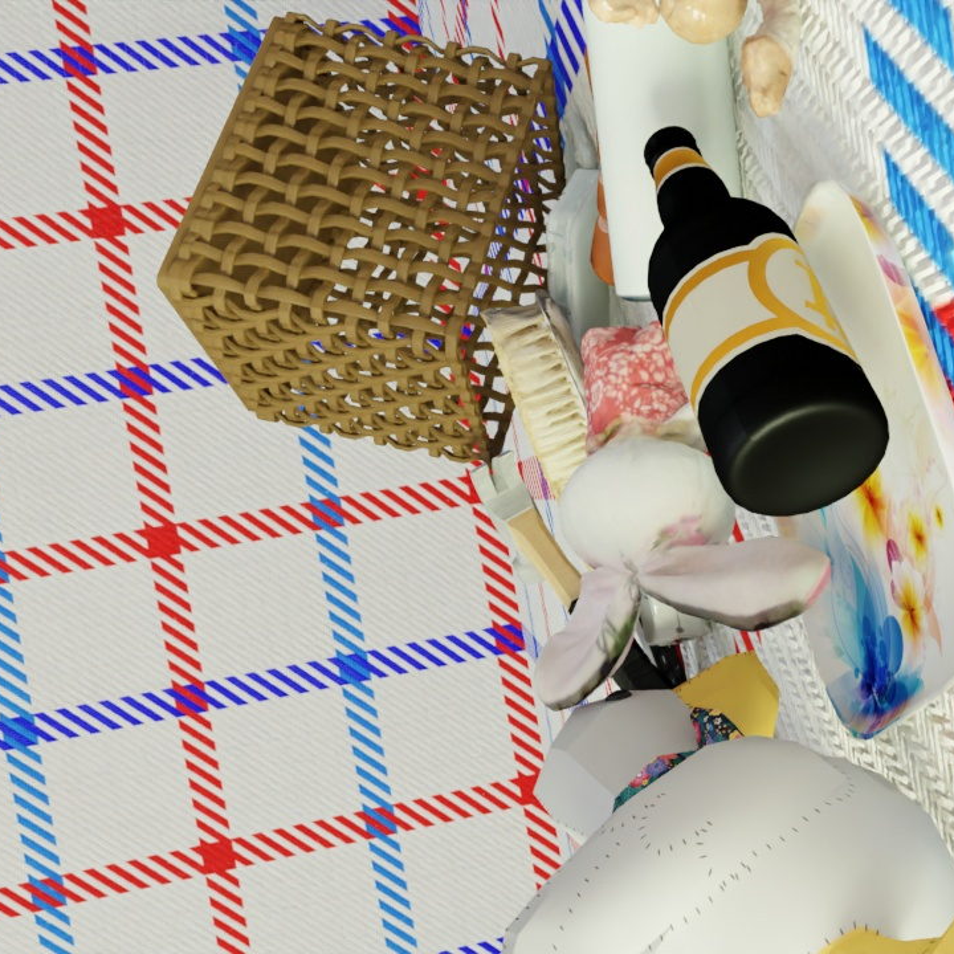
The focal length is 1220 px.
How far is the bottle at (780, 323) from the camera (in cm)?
45.3
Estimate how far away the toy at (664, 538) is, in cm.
55.8
